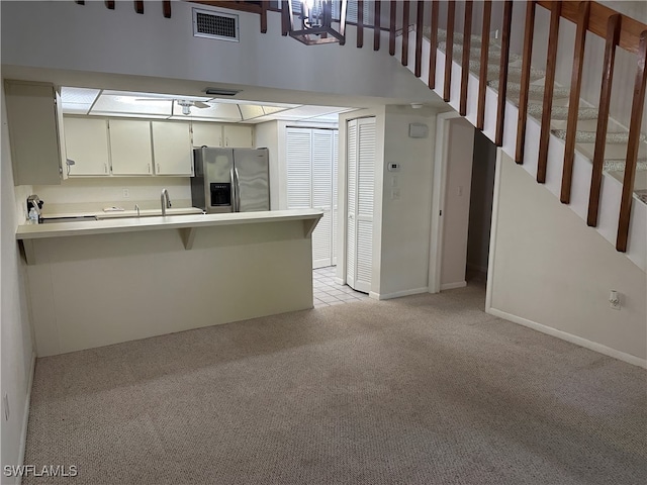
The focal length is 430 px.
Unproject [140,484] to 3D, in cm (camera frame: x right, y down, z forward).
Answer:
(-84, 110, 196)

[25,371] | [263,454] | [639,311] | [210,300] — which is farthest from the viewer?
[210,300]

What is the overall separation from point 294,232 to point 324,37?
238 cm

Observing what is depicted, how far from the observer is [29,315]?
3135 mm

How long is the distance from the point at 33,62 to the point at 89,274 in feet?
5.16

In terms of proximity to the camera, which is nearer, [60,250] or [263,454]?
[263,454]

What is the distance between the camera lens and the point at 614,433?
2.38 meters

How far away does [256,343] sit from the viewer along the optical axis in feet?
11.7

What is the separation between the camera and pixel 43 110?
9.85 ft

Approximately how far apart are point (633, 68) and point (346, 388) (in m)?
3.06

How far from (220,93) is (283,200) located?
2.49 metres

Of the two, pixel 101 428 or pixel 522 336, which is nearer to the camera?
pixel 101 428

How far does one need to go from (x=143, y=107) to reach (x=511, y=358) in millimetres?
4729

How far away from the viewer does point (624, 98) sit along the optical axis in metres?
3.17

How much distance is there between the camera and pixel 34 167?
302cm

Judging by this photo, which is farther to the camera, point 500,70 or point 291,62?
point 291,62

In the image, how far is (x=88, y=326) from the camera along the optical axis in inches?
134

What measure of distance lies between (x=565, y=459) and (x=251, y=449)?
1.59m

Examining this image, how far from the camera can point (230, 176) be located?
5715 millimetres

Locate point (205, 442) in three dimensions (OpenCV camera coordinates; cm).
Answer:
(-62, 105, 227)

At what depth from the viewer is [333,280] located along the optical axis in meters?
5.60

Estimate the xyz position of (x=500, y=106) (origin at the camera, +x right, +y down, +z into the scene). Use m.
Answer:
(1.14, -0.87, 2.76)

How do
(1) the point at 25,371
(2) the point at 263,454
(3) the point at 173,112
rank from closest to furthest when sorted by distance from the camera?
(2) the point at 263,454 < (1) the point at 25,371 < (3) the point at 173,112
